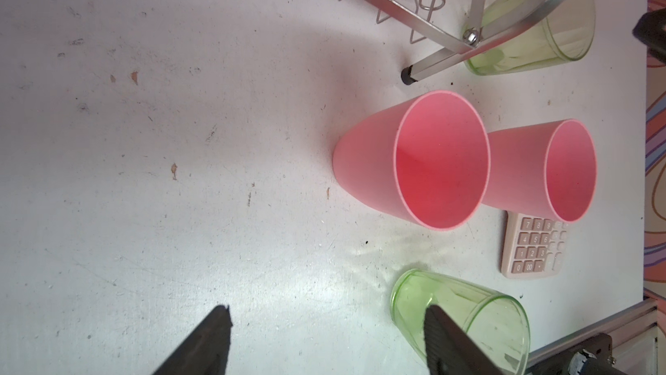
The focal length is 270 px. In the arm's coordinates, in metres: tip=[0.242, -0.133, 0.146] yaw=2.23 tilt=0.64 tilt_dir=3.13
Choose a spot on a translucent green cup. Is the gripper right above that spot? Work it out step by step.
Translucent green cup: at (494, 328)
Spot straight below the gripper: (251, 238)
Error right in the picture ≈ 0.200 m
Error up in the picture ≈ -0.082 m
Picture right, in the arm's axes = (cos(yaw), sin(yaw)) = (cos(2.23), sin(2.23)) = (-0.612, 0.790)
Picture up, in the arm's axes = (-sin(yaw), cos(yaw)) = (-0.790, -0.612)
Move = error right × picture right + error up × picture up = 0.200 × (-0.612, 0.790) + (-0.082) × (-0.790, -0.612) = (-0.058, 0.208) m
Goal = tip + move = (0.242, -0.133) + (-0.058, 0.208) = (0.184, 0.075) m
Distance to move = √((-0.058)² + 0.208²) = 0.216 m
Lined up (within 0.02 m)? 0.216 ≥ 0.02, so no
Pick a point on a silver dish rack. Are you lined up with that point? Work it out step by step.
Silver dish rack: at (478, 39)
Spot straight below the gripper: (251, 238)
Error right in the picture ≈ 0.147 m
Error up in the picture ≈ 0.141 m
Picture right, in the arm's axes = (cos(yaw), sin(yaw)) = (cos(2.23), sin(2.23)) = (-0.612, 0.790)
Picture up, in the arm's axes = (-sin(yaw), cos(yaw)) = (-0.790, -0.612)
Move = error right × picture right + error up × picture up = 0.147 × (-0.612, 0.790) + 0.141 × (-0.790, -0.612) = (-0.201, 0.030) m
Goal = tip + move = (0.242, -0.133) + (-0.201, 0.030) = (0.041, -0.103) m
Distance to move = √((-0.201)² + 0.030²) = 0.203 m
Lined up (within 0.02 m)? 0.203 ≥ 0.02, so no
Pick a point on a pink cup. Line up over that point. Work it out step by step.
Pink cup: at (543, 156)
Spot straight below the gripper: (251, 238)
Error right in the picture ≈ 0.201 m
Error up in the picture ≈ 0.060 m
Picture right, in the arm's axes = (cos(yaw), sin(yaw)) = (cos(2.23), sin(2.23)) = (-0.612, 0.790)
Picture up, in the arm's axes = (-sin(yaw), cos(yaw)) = (-0.790, -0.612)
Move = error right × picture right + error up × picture up = 0.201 × (-0.612, 0.790) + 0.060 × (-0.790, -0.612) = (-0.170, 0.122) m
Goal = tip + move = (0.242, -0.133) + (-0.170, 0.122) = (0.072, -0.011) m
Distance to move = √((-0.170)² + 0.122²) = 0.209 m
Already lined up (within 0.02 m)? 0.209 ≥ 0.02, so no
